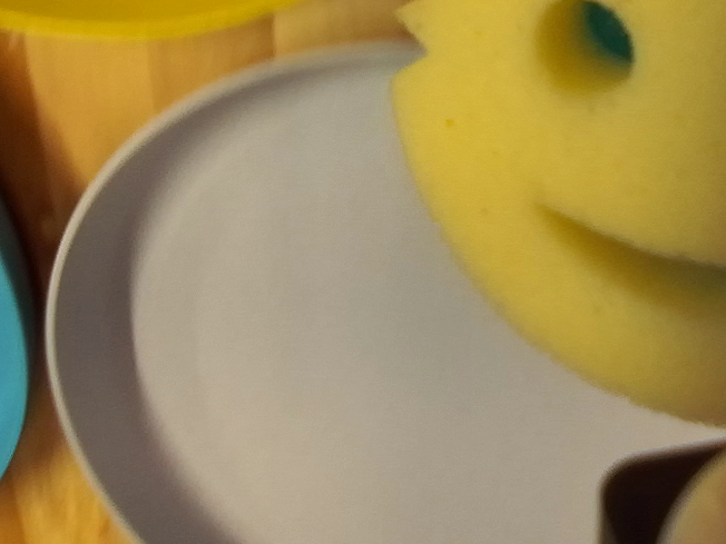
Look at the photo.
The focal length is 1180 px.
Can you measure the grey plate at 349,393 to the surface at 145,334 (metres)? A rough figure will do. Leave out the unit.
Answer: 0.06
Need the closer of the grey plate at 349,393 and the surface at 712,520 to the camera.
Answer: surface at 712,520
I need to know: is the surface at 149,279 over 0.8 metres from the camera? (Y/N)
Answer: N.
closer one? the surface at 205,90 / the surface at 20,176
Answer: surface at 205,90
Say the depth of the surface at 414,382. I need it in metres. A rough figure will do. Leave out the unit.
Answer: 0.36
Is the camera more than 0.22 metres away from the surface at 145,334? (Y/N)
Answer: Y.
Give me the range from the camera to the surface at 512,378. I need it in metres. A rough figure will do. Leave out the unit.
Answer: 0.35
